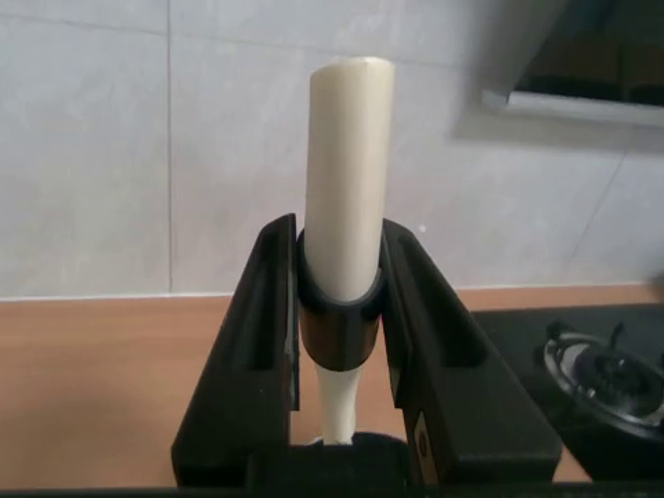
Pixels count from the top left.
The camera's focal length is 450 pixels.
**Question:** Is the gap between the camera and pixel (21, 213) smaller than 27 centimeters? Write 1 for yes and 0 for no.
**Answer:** 0

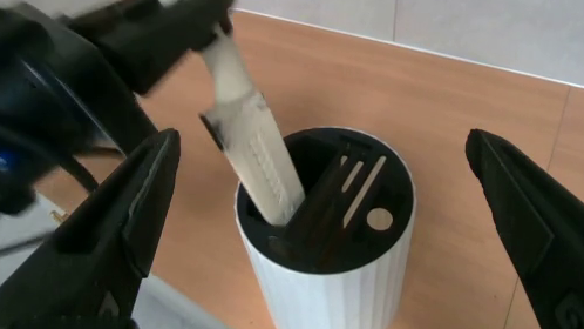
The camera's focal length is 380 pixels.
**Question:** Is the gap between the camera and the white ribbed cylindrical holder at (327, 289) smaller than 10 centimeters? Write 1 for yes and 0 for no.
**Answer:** 0

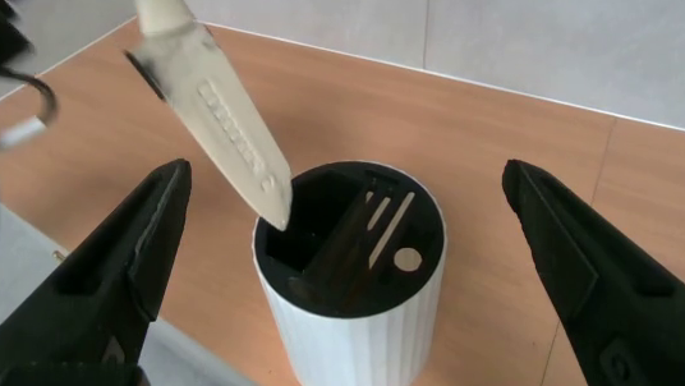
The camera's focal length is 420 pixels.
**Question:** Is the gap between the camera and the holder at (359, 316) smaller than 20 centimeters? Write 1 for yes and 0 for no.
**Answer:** 0

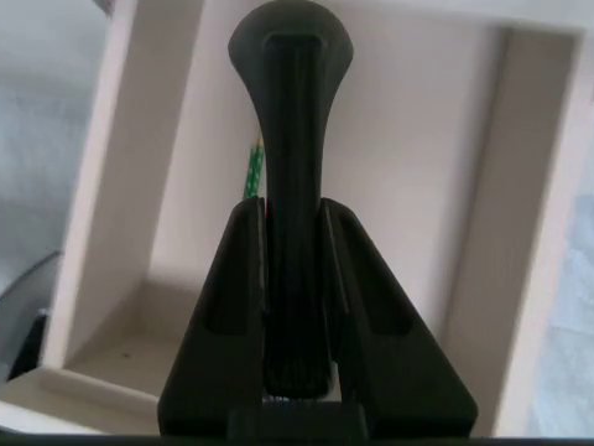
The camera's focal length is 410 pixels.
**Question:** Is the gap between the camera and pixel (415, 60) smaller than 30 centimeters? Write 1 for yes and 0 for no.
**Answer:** 0

